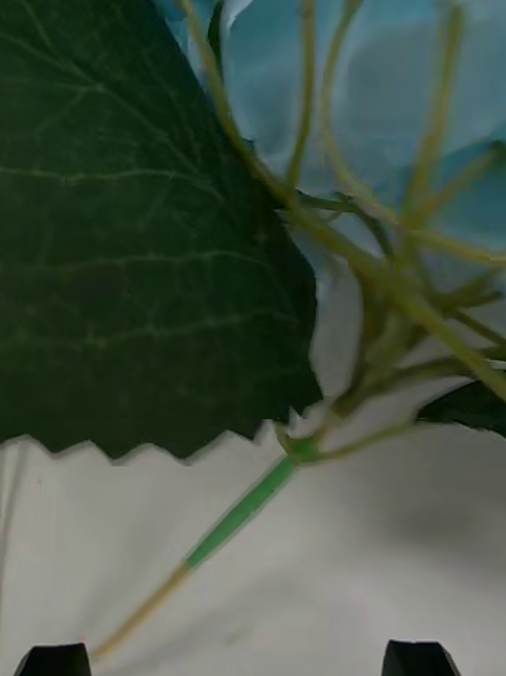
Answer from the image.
How far is the point at (416, 86) from the point at (177, 509) in centimetres? -> 12.0
How far apart, point to point, are the point at (195, 564) and the point at (353, 648) in centimetres? -> 4.6
Estimate the camera's range to the point at (195, 564). Report lengths in centimetres. -> 15.4
I'm trying to tell which is farther from the camera, the point at (177, 509) or the point at (390, 402). -> point at (177, 509)
How much distance separates the camera from the point at (353, 648) in centimetres? -> 13.7
Please determine how far apart the point at (390, 402) and the point at (326, 675) are. Report lengths in centimetres. -> 7.0
